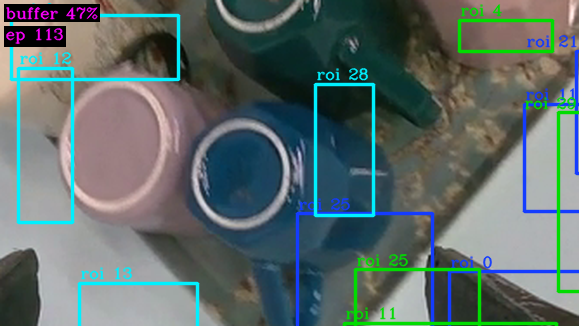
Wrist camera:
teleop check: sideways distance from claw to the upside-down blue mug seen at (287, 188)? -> Should be 0.022 meters to the right.
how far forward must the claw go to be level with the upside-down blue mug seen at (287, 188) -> That'd be 0.097 meters.
